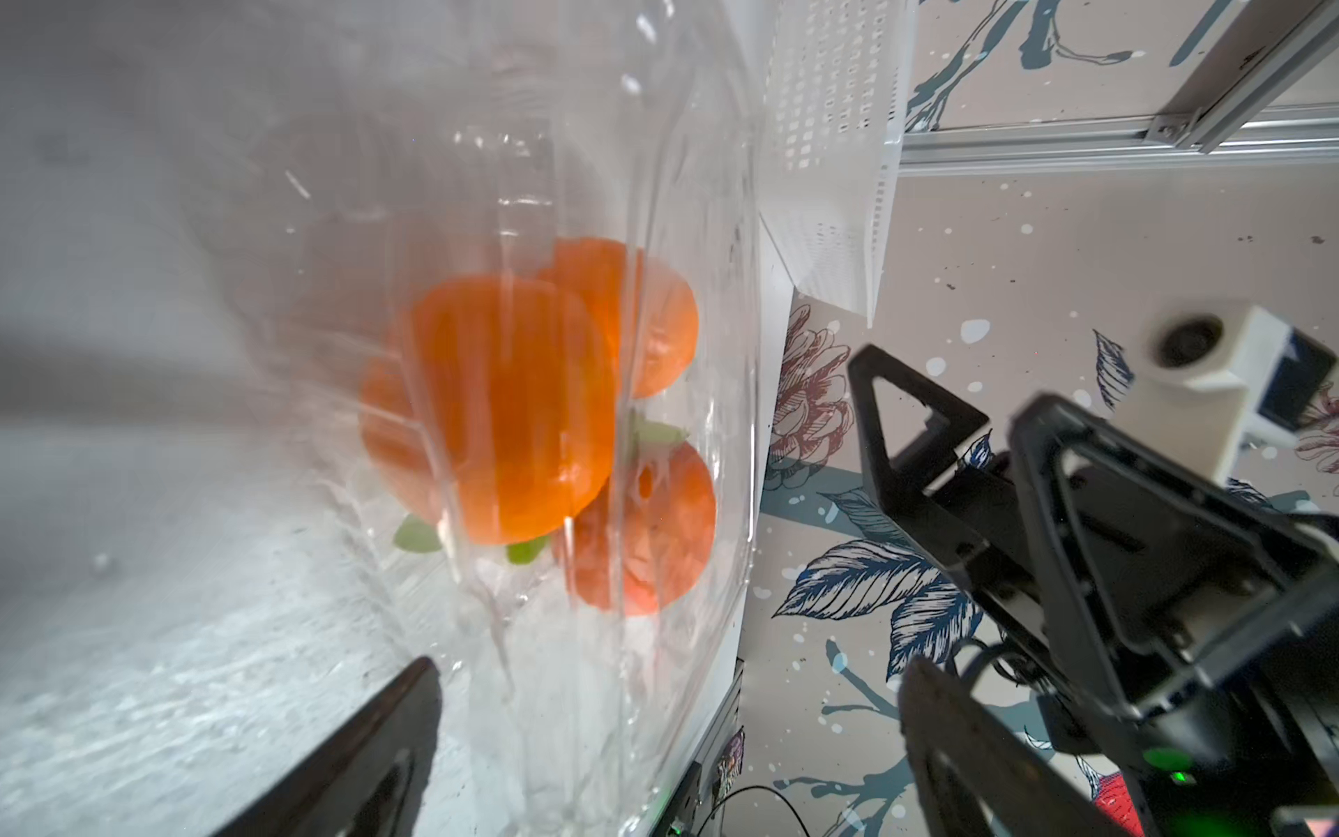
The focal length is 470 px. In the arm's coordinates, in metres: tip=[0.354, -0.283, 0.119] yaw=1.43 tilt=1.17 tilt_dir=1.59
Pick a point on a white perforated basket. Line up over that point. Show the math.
White perforated basket: pixel (839, 68)
Going straight down, the gripper lands at: (344, 555)
Gap right in the picture ~ 0.368 m
Gap up in the picture ~ 0.195 m
Picture right, in the arm's axes = (cos(yaw), sin(yaw)) = (cos(1.43), sin(1.43)) = (0.140, 0.990)
Picture up, in the arm's axes = (-sin(yaw), cos(yaw)) = (-0.990, 0.140)
Move = gap right * picture right + gap up * picture up = 0.368 * (0.140, 0.990) + 0.195 * (-0.990, 0.140) = (-0.142, 0.392) m
Target = tip + move = (0.354, -0.283) + (-0.142, 0.392) = (0.212, 0.109) m
Length of the move = sqrt((-0.142)**2 + 0.392**2) = 0.417 m
Lined up before the move (within 0.02 m)? 0.417 >= 0.02, so no
